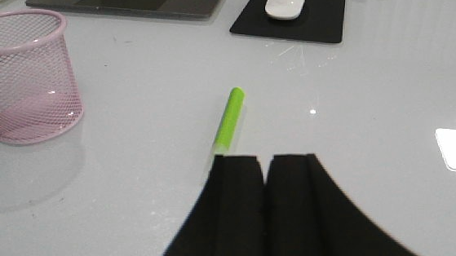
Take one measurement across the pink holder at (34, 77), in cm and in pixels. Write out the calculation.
Actual size ~ 12.5 cm
Edge pixels: (41, 10), (41, 141)
Size in pixels = 141 - 10 = 131 px
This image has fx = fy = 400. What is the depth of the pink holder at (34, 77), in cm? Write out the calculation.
Distance from the camera = focal length * actual size / size in pixels = 400 * 12.5 / 131 = 38.2 cm
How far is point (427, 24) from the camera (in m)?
0.625
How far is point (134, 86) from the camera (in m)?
0.458
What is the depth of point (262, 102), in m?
0.435
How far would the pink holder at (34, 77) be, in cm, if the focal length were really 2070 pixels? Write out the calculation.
Distance from the camera = focal length * actual size / size in pixels = 2070 * 12.5 / 131 = 197.5 cm
